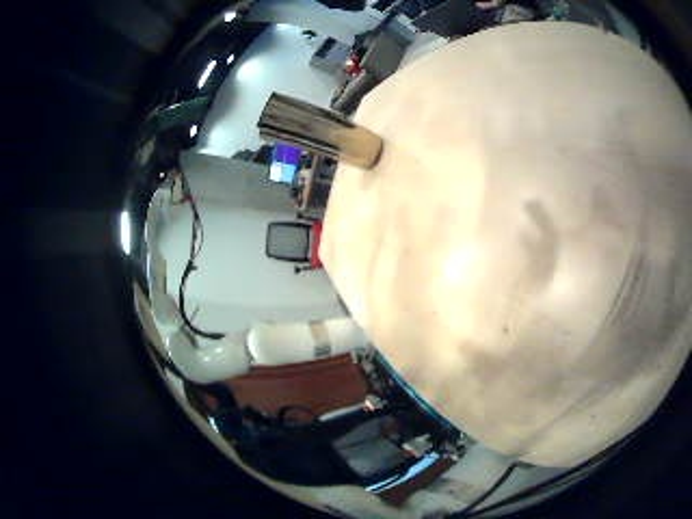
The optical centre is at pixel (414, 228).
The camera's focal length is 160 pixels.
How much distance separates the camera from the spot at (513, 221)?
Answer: Looks like 15.9 centimetres.
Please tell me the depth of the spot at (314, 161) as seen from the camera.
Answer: Estimated at 108.6 centimetres.
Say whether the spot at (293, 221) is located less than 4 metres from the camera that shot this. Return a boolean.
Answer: true
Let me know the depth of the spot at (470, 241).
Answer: Looks like 19.4 centimetres.
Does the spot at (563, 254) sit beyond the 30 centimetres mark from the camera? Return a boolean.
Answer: false
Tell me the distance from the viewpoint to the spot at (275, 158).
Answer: The spot at (275, 158) sits about 140.8 centimetres away.
